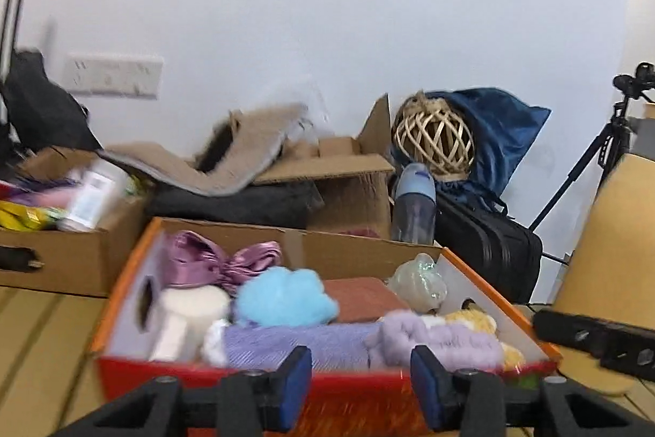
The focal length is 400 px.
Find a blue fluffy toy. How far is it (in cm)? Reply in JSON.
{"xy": [283, 295], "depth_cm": 33.0}
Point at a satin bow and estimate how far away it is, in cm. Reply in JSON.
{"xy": [222, 260], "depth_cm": 37.6}
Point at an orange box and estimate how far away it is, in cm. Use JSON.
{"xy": [346, 399], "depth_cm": 23.0}
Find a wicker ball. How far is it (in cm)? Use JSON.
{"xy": [435, 143], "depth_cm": 84.9}
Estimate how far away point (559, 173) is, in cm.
118.5
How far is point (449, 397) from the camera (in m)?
0.097
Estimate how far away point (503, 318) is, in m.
0.352
